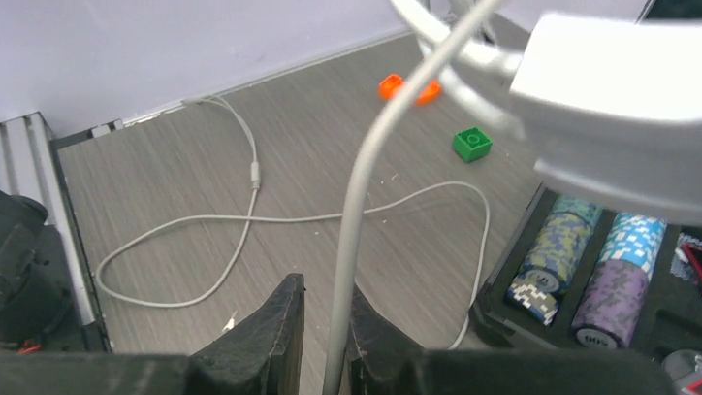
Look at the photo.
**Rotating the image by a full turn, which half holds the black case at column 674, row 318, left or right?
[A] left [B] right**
B

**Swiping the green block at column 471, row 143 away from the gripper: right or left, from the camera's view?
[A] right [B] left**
A

